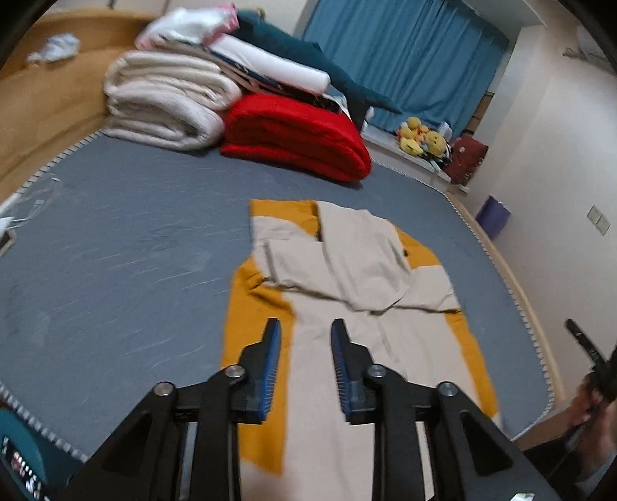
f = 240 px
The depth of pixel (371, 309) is four hundred sixty-eight millimetres.
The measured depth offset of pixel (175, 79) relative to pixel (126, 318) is three hundred thirty-one millimetres.
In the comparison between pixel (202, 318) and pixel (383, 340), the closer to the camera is pixel (202, 318).
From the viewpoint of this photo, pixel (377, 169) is one thousand two hundred ninety-eight millimetres away.
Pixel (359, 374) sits seventy-seven millimetres from the camera.
